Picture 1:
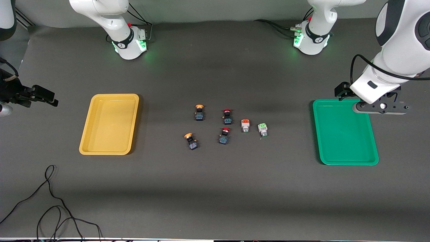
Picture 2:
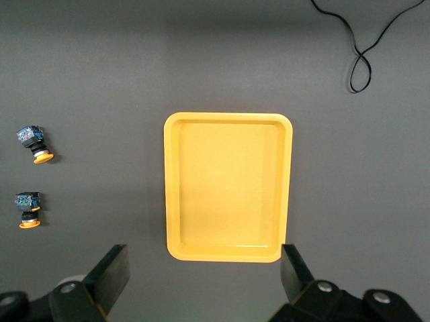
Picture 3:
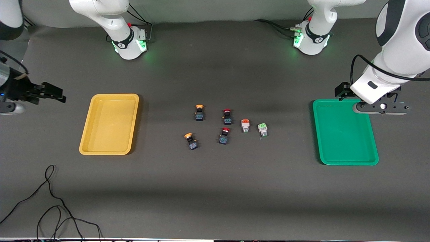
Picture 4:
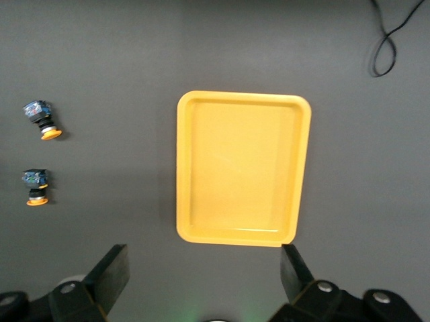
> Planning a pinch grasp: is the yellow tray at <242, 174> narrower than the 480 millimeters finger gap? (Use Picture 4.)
yes
